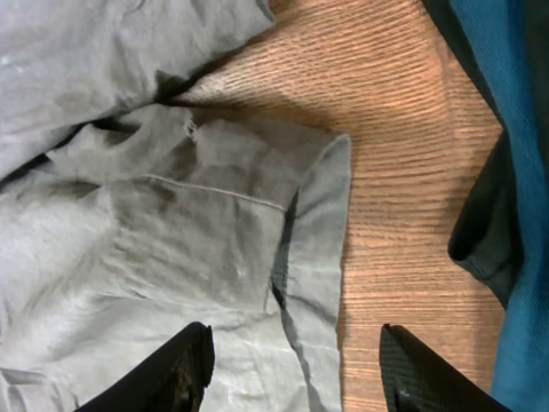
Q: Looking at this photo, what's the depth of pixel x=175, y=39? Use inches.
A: It's about 6.5 inches away.
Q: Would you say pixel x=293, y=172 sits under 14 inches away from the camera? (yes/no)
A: Yes.
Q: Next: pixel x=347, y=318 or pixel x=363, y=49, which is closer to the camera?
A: Pixel x=363, y=49 is closest.
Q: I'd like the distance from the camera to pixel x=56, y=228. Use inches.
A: Depth: 9.5 inches.
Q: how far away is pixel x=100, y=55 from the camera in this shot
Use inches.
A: I'd estimate 7.3 inches.
